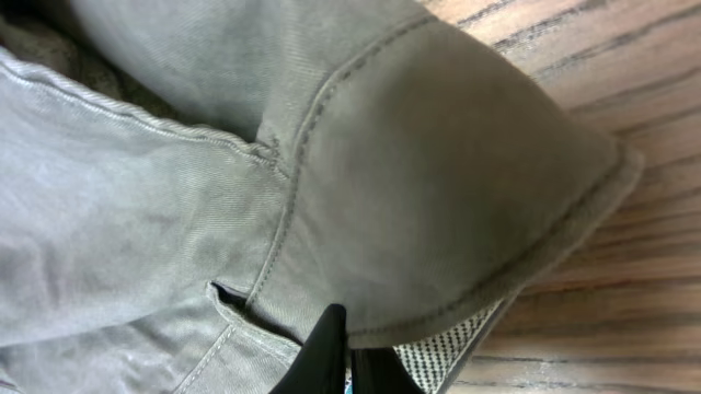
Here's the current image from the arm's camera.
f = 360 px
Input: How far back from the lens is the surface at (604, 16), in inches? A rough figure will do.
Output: 3 inches.
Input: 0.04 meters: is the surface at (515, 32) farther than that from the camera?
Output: Yes.
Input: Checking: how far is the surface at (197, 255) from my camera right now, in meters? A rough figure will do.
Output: 0.13 meters.
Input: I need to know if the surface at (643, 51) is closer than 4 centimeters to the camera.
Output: No.
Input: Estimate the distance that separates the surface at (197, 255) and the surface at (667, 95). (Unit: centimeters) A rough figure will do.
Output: 14 centimeters.
